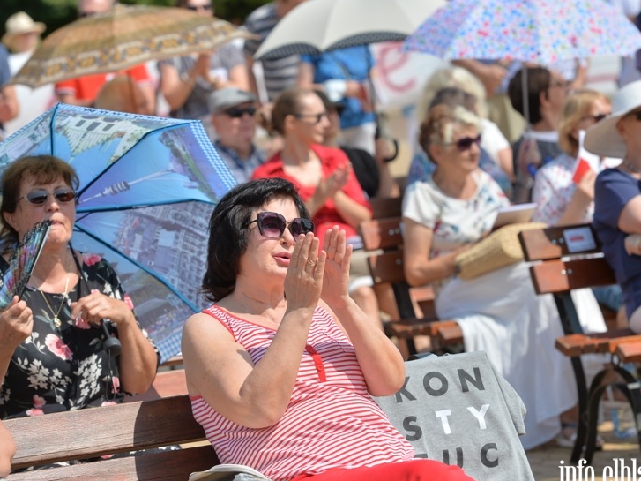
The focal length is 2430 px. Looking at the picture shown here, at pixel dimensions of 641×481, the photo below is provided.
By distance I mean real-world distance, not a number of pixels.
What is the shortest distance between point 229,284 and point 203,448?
0.59m

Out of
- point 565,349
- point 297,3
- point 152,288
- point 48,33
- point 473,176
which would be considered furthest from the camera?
point 48,33

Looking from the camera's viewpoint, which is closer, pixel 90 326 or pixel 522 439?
pixel 90 326

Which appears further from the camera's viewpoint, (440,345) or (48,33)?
(48,33)

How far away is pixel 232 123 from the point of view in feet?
56.2

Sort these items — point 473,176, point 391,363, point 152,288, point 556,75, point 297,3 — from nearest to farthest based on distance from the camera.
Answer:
point 391,363, point 152,288, point 473,176, point 556,75, point 297,3

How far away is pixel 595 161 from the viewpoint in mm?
14733

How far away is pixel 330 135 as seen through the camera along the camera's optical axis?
17.5m

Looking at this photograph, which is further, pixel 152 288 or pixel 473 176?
pixel 473 176

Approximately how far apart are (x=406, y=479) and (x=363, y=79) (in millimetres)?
13711

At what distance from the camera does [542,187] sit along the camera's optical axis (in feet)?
49.0

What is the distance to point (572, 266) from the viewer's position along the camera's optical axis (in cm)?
1292

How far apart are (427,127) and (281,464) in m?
7.63

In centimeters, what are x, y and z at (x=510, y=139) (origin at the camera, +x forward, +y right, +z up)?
(2055, 161, 85)

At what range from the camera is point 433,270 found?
13943 mm

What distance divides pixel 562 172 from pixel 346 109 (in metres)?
5.46

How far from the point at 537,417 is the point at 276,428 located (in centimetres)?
627

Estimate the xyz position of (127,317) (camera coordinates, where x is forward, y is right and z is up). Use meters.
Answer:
(8.60, -0.68, -0.27)

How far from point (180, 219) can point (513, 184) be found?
25.9ft

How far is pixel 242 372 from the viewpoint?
728cm

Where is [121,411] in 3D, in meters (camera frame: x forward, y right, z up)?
(7.85, -0.64, -0.55)

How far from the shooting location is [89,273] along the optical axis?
9149 millimetres

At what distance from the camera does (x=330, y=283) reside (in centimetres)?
765
